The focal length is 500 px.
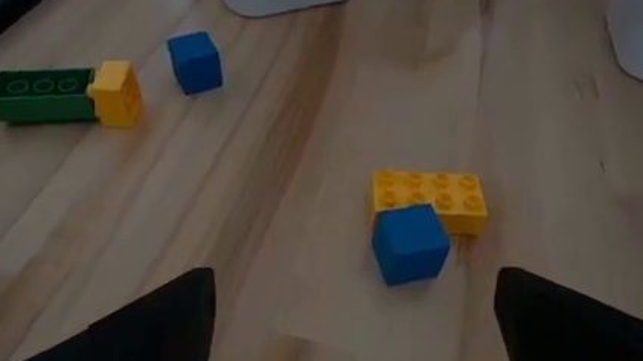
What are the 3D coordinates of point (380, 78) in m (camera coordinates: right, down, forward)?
(0.045, -0.079, 0.389)

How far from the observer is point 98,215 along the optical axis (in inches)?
11.25

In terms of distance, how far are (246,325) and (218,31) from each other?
272mm

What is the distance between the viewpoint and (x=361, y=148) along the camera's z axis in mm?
334

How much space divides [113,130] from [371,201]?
0.182 m

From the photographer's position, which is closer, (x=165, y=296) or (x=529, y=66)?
(x=165, y=296)

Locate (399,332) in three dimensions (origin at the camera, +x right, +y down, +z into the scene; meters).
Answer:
(0.039, 0.077, 0.245)

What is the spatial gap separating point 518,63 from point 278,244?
26.6 cm

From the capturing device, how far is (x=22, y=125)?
0.334 metres

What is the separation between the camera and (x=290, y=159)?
324mm

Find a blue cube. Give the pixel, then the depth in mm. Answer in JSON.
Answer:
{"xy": [410, 244], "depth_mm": 246}

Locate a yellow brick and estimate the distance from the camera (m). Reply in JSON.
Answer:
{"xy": [433, 197], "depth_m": 0.282}

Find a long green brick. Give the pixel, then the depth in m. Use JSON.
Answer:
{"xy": [43, 95], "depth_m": 0.325}

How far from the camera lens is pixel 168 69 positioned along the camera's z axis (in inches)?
15.09

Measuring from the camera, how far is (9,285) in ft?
0.826

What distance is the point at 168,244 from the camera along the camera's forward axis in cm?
27.4

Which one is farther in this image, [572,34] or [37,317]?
[572,34]

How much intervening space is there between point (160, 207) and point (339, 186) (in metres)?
0.109

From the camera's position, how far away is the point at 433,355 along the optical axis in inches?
9.36

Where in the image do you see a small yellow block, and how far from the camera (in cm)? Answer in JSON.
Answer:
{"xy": [113, 92], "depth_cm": 31.5}

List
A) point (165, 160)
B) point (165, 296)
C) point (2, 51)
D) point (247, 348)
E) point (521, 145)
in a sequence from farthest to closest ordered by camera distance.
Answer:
point (2, 51) → point (521, 145) → point (165, 160) → point (247, 348) → point (165, 296)
